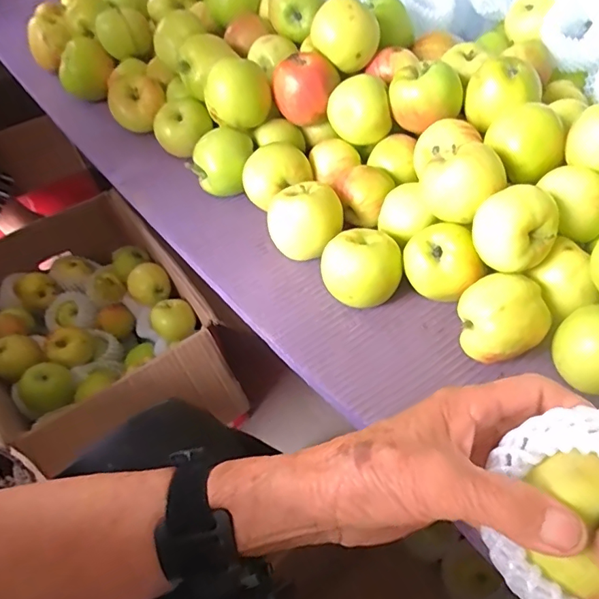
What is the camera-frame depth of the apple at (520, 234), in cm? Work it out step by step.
Edge pixels: (515, 184), (515, 273)
Actual size parallel to the image plane ≈ 6.3 cm
Size in the image = 273 - 184 = 89 px
Focal length ≈ 500 px
Distance from the camera = focal length · actual size / size in the image = 500 · 6.3 / 89 = 35.4 cm
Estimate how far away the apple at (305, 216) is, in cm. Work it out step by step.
Edge pixels: (305, 181), (305, 261)
Actual size parallel to the image plane ≈ 7.2 cm
Size in the image = 261 - 181 = 80 px
Distance from the camera = focal length · actual size / size in the image = 500 · 7.2 / 80 = 45.0 cm
